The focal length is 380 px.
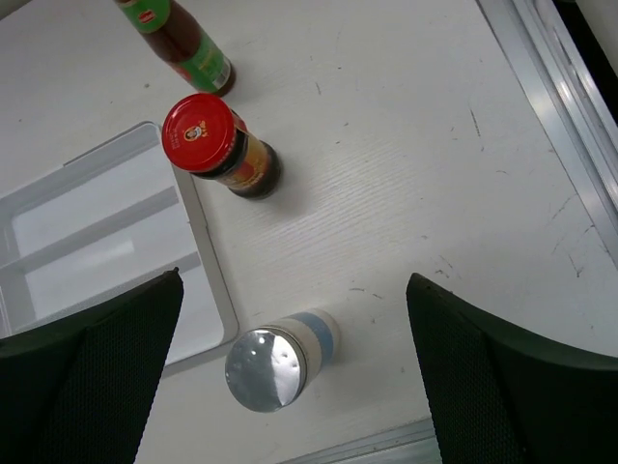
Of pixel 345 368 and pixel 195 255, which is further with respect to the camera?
pixel 195 255

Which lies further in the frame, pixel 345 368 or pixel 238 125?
pixel 345 368

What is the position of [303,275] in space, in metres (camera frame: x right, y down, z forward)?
(-0.006, 0.041, 0.415)

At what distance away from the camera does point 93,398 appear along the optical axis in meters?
0.089

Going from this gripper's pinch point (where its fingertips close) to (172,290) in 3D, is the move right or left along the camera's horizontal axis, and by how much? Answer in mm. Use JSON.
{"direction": "left", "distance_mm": 44}

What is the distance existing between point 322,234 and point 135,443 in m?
0.317

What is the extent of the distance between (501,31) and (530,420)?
43.9 centimetres

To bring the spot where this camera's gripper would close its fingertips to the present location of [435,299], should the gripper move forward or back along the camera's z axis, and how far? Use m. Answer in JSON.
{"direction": "back", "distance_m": 0.032}

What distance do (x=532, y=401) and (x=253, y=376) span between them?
220 millimetres

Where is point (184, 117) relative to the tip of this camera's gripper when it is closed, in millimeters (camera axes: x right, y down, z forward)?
(-97, -117, 164)

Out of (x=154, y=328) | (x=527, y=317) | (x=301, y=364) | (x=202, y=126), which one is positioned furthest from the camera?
(x=527, y=317)

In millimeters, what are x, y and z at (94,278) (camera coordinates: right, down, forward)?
(-270, 51, 471)

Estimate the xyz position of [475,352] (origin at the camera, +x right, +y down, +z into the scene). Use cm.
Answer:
(3.9, 2.7, 8.8)

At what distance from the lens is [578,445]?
59 millimetres

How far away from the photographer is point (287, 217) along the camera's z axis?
1.395ft

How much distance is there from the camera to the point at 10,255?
0.487m

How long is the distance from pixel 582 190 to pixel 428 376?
0.337 meters

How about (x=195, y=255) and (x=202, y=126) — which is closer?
(x=202, y=126)

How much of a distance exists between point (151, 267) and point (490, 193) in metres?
0.388

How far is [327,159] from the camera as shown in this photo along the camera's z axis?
420 mm

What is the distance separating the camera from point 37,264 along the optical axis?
1.608 feet

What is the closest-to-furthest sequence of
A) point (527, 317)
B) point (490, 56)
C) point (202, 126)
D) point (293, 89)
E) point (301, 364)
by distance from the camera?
point (301, 364)
point (202, 126)
point (527, 317)
point (490, 56)
point (293, 89)

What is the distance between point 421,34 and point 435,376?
0.403m

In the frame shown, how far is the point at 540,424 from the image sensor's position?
0.064 m

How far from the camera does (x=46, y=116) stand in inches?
20.52

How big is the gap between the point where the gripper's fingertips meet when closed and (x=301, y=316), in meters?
0.207

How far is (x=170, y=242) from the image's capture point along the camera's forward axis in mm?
452
